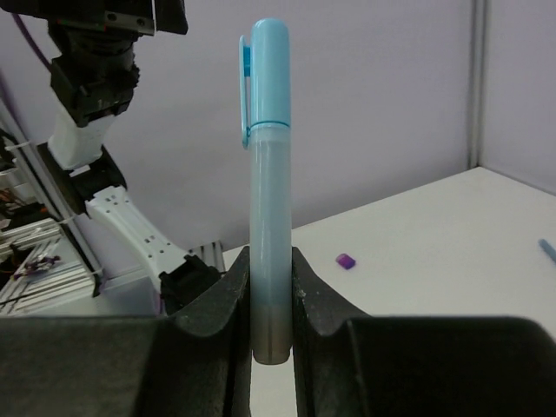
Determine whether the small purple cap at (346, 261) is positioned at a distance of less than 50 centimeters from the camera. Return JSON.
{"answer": false}

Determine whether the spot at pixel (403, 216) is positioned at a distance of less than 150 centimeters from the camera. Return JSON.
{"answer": true}

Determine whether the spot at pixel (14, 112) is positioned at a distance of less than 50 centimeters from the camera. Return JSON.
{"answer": false}

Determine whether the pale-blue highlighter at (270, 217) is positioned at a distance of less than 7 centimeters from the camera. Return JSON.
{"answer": false}

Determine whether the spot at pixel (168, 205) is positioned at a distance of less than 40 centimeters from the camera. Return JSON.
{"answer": false}

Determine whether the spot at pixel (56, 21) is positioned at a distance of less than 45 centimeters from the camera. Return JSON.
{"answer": true}

